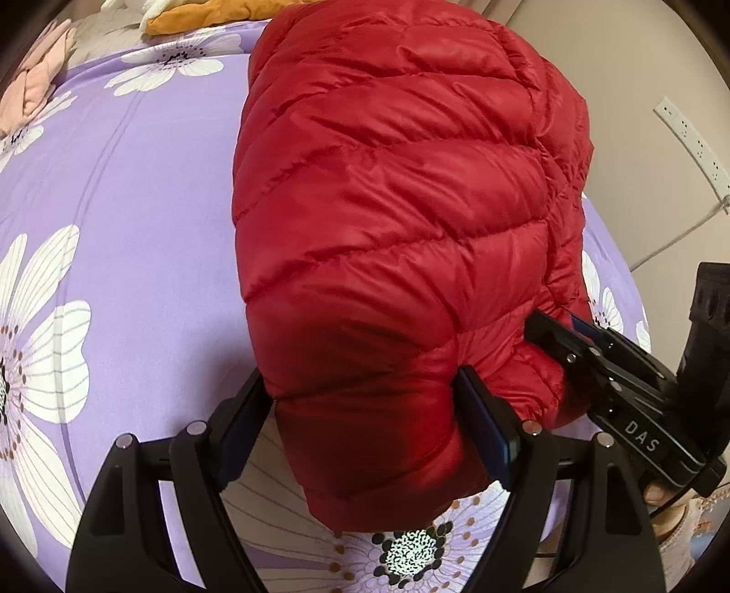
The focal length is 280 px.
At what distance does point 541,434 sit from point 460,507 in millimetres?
85

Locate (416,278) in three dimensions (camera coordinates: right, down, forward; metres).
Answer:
(0.013, -0.006, 0.071)

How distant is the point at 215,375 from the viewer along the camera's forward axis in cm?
10.9

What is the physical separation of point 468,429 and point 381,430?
0.033m

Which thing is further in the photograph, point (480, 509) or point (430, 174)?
point (480, 509)

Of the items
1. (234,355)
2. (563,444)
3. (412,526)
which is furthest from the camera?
(234,355)

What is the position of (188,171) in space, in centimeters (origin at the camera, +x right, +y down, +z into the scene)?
(-12.2, -8.9, 15.1)

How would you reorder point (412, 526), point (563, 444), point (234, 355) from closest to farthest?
1. point (563, 444)
2. point (412, 526)
3. point (234, 355)

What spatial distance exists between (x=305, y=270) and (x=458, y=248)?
4.2 centimetres

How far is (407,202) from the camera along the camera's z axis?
0.070m

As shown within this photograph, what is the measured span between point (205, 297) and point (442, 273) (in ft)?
0.363

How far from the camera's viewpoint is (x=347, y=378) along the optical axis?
7.5cm

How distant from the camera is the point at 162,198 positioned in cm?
13.5

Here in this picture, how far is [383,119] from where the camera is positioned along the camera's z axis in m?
0.066

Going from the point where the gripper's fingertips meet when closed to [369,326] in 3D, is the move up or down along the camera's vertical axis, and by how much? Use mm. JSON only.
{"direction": "up", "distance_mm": 28}

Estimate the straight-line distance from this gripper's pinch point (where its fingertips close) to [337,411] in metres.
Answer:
0.053

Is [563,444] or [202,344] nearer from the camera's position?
[563,444]

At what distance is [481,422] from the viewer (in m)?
0.079

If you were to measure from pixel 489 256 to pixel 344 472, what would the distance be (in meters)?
0.084

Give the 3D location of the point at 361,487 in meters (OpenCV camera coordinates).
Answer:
(-0.002, 0.064, 0.081)

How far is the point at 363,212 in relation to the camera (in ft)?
0.222

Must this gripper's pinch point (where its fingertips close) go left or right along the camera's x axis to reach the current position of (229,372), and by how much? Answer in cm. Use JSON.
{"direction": "left", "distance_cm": 6.0}

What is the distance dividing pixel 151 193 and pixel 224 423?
0.158 meters

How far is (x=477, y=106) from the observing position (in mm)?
71

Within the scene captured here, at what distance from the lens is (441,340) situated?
3.19 inches

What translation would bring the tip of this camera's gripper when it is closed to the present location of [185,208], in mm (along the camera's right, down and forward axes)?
(-109, -90, 7)

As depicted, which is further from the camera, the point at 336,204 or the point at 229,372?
the point at 229,372
